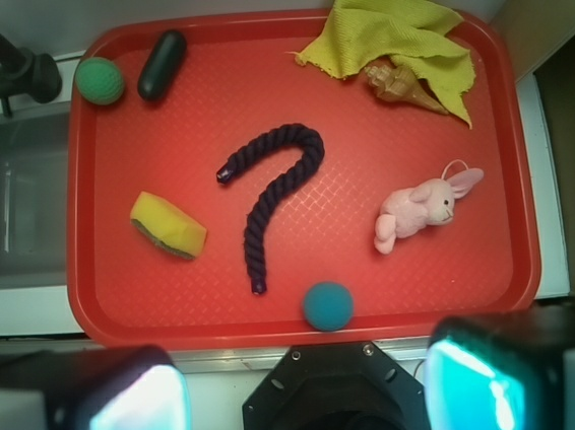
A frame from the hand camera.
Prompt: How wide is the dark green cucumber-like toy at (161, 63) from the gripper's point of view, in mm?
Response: 28 mm wide.

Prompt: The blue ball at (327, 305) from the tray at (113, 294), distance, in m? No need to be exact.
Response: Best guess: 0.19 m.

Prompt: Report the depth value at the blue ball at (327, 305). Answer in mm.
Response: About 266 mm from the camera.

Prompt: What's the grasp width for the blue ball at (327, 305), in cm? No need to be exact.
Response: About 4 cm.

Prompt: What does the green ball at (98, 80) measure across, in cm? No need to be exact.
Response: Best guess: 4 cm.

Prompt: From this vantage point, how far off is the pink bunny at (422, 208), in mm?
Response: 260 mm from the camera.

